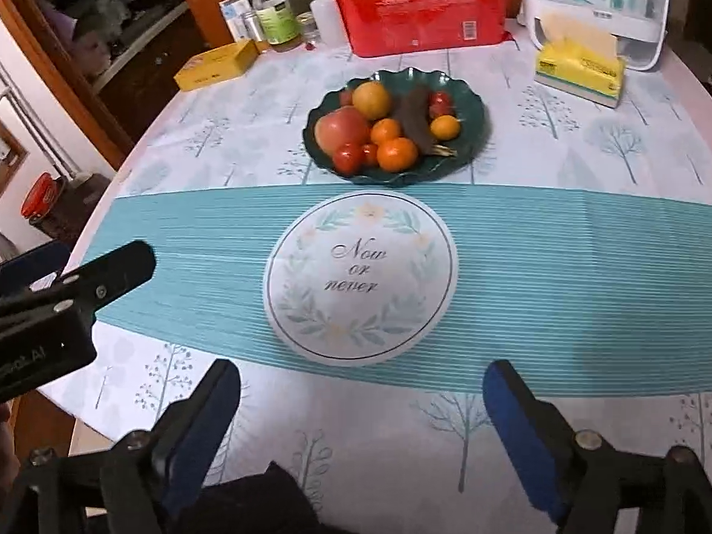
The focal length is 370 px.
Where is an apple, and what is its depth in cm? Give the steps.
Pixel: (345, 124)
Endpoints: (315, 140), (366, 120)
Size in pixels = √((366 - 315)² + (140 - 120)²) = 55 px
Physical size ≈ 6.6 cm
Distance = focal length × physical size / size in pixels = 370 × 6.6 / 55 = 44.4 cm
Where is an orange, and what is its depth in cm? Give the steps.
Pixel: (398, 154)
Endpoints: (377, 160), (417, 149)
Size in pixels = √((417 - 377)² + (160 - 149)²) = 41 px
Physical size ≈ 4.6 cm
Distance = focal length × physical size / size in pixels = 370 × 4.6 / 41 = 41.5 cm
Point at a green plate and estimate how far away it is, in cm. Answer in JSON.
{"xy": [469, 108], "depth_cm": 44.3}
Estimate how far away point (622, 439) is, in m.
0.227
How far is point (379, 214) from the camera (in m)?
0.406
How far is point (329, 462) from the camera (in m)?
0.281
